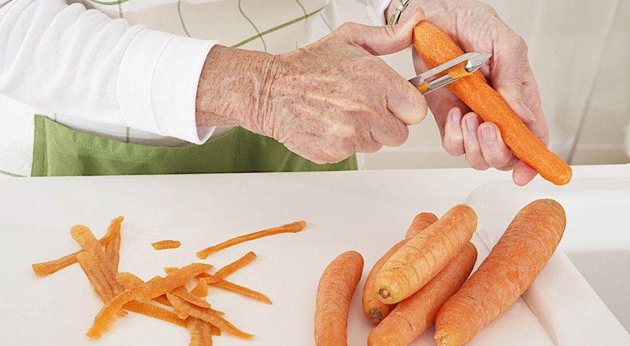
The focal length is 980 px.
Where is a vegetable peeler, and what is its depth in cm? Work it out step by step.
Location: (443, 67)
Edge pixels: (414, 86), (491, 54)
Apparent size = sqrt((491 - 414)**2 + (86 - 54)**2) = 83 px
True size ~ 6.8 cm
Depth = focal length * true size / apparent size = 980 * 6.8 / 83 = 80.3 cm
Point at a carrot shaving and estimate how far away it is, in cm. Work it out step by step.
Location: (142, 295)
Edge pixels: (87, 333), (206, 264)
Apparent size = sqrt((206 - 87)**2 + (333 - 264)**2) = 138 px
True size ~ 10.3 cm
Depth = focal length * true size / apparent size = 980 * 10.3 / 138 = 73.1 cm
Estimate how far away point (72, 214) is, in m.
0.85
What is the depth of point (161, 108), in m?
0.79
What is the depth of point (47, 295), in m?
0.74
